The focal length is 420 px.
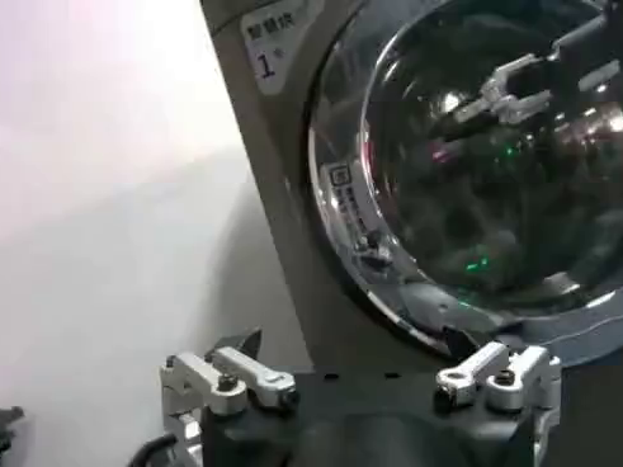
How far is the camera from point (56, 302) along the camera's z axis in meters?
1.440

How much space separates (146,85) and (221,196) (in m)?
0.522

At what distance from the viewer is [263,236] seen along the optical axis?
148.7cm

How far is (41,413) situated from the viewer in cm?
136.3

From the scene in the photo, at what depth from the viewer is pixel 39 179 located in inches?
60.53

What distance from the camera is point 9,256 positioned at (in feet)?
4.850

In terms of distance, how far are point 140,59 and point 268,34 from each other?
1236 mm

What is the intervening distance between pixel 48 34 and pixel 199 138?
729 millimetres

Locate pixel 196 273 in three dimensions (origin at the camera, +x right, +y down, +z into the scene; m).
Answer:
(-0.390, 0.137, 1.455)

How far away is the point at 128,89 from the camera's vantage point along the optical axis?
160.5 centimetres

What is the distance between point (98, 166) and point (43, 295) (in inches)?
18.63

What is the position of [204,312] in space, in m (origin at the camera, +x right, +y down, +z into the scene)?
(-0.354, 0.266, 1.426)

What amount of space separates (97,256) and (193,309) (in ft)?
1.247

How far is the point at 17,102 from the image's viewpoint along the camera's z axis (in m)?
1.604

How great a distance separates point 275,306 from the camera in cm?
143.4

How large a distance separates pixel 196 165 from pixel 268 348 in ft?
2.280

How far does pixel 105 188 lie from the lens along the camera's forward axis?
1.523 metres

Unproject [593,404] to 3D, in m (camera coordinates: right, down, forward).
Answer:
(0.363, 0.219, 0.510)
